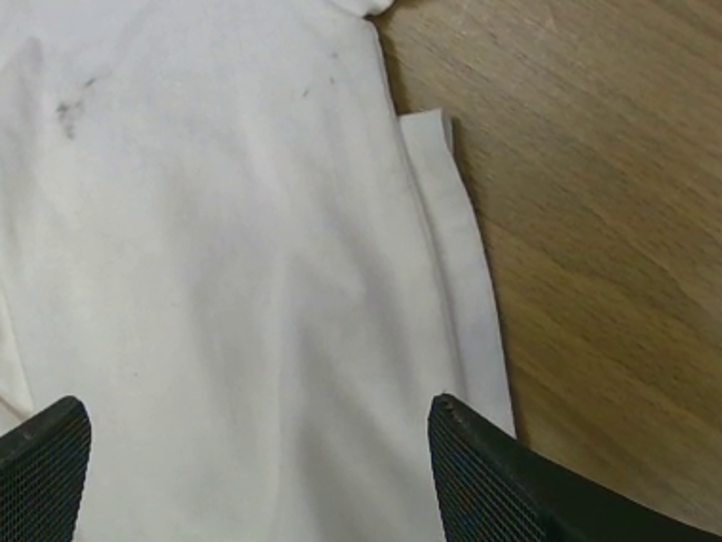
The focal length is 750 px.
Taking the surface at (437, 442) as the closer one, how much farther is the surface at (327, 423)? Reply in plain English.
6.6 cm.
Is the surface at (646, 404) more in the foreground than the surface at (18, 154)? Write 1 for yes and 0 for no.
1
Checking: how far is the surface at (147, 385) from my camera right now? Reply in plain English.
Approximately 22.8 cm.
